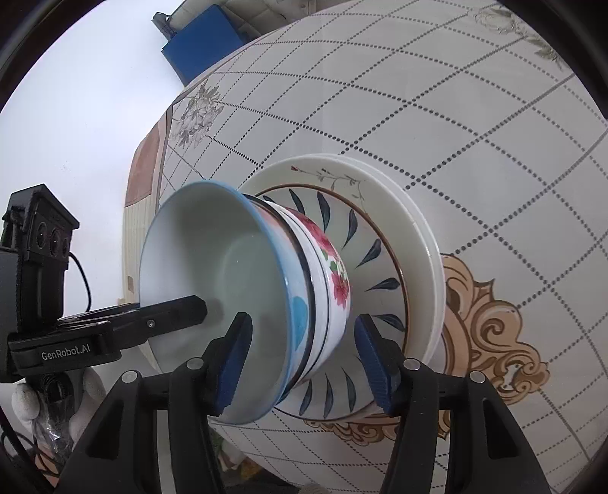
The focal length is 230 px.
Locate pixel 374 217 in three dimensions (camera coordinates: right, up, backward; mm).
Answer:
(40, 22, -124)

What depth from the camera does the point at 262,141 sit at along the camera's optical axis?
0.761 ft

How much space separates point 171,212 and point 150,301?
0.059 m

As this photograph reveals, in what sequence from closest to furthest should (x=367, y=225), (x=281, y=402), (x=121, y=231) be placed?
(x=367, y=225) → (x=281, y=402) → (x=121, y=231)

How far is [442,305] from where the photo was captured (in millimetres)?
110

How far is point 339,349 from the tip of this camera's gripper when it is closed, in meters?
0.051

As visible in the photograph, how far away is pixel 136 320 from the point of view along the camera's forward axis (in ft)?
0.335

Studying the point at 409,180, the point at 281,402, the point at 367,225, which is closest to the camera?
the point at 367,225

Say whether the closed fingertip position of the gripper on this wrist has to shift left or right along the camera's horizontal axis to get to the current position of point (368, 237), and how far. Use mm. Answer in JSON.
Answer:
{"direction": "right", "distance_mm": 38}

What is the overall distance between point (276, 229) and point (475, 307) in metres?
0.140

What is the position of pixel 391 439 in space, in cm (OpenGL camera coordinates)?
(8.2, -16.6, -15.5)

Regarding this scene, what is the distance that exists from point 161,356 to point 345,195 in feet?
0.494

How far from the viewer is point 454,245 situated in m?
0.133

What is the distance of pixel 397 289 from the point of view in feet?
0.398

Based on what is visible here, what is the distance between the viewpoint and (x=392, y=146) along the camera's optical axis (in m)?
0.154

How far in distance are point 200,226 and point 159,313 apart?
5.7cm

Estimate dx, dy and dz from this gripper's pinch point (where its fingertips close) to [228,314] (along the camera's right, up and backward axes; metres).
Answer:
(-0.052, -0.002, -0.023)

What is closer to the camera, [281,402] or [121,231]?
[281,402]

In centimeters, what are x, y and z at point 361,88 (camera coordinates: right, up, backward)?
(5.3, 15.0, -16.2)

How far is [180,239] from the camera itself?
0.424ft

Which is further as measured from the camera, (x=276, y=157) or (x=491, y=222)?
(x=276, y=157)

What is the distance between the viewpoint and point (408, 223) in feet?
0.370

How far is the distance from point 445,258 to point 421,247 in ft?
0.150

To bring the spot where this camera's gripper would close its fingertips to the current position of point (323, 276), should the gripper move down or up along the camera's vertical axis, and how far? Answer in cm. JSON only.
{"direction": "up", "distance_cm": 2.9}

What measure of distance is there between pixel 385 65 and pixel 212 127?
0.257 meters

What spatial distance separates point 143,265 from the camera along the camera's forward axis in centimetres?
12.2

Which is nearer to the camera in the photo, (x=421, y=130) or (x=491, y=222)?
(x=491, y=222)
